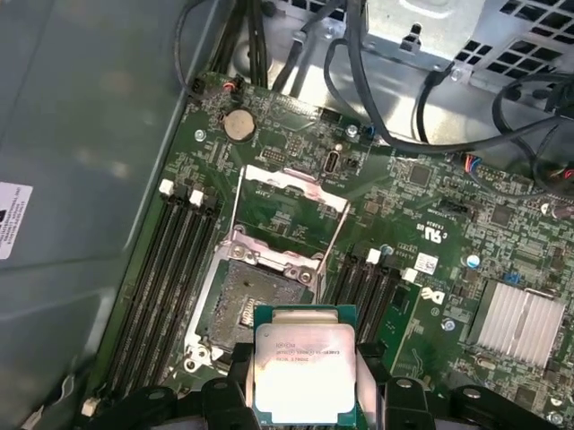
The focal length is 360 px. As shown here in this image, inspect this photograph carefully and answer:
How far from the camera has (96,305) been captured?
0.734 feet

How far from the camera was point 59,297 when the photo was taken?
17.9 centimetres

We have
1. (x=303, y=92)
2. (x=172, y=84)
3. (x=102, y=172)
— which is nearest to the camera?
(x=102, y=172)

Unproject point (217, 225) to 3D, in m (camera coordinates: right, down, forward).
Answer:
(-0.045, 0.004, 0.236)

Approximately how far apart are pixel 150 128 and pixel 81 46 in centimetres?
7.9

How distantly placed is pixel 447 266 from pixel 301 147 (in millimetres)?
122

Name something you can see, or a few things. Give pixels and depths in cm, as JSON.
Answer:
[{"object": "green motherboard", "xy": [430, 225], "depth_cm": 23.1}, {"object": "cpu cover", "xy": [291, 184], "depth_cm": 23.3}]

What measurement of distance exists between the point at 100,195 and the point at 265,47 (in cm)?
15.0

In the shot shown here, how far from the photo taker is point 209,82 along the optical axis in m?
0.239

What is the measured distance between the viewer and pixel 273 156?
0.236 meters

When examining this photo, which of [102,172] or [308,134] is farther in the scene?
[308,134]

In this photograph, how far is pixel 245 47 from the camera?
254mm

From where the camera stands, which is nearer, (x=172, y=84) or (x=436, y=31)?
(x=436, y=31)

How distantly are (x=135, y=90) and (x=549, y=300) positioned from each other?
0.273 m

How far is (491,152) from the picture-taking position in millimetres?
242

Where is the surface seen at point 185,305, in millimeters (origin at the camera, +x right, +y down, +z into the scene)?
(-65, 57, 234)

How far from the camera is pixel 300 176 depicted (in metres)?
0.233

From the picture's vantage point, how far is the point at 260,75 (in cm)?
25.0
